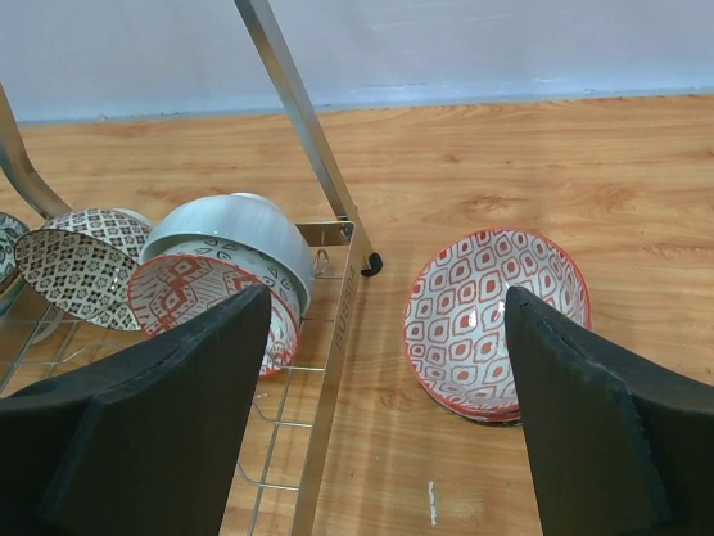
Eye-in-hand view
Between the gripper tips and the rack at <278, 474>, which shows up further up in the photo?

The gripper tips are further up in the photo.

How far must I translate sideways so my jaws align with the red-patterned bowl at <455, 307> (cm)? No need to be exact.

Around 4 cm right.

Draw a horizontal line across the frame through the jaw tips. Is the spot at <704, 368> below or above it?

In the frame, the spot at <704, 368> is below the jaw tips.

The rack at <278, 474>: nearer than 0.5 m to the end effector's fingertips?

Yes.

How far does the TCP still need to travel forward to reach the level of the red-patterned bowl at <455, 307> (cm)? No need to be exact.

11 cm from the fingertips.

